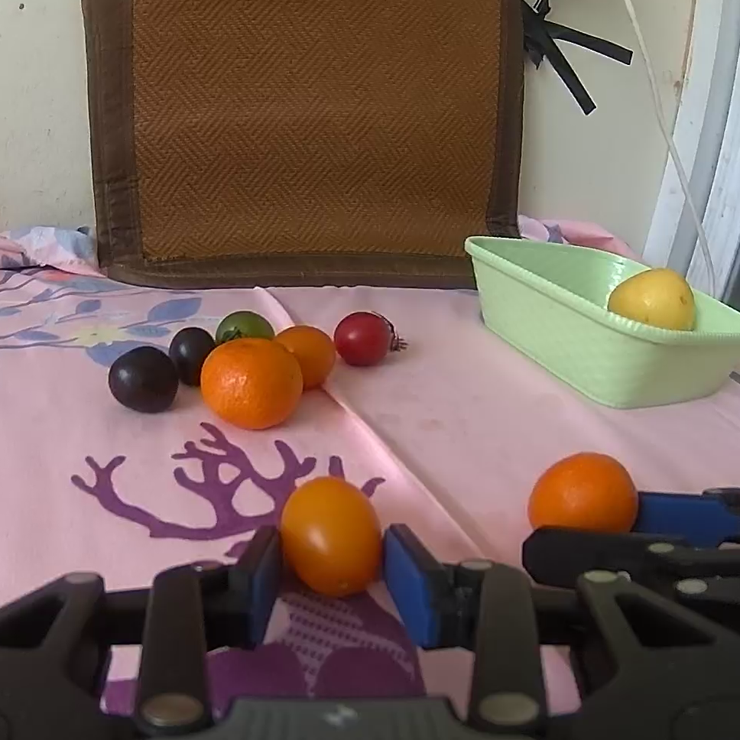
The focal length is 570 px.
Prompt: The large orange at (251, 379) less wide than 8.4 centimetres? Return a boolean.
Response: True

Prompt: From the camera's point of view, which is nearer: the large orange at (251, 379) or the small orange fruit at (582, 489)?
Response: The small orange fruit

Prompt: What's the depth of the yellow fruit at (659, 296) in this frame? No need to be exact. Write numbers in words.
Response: Thirty-three centimetres

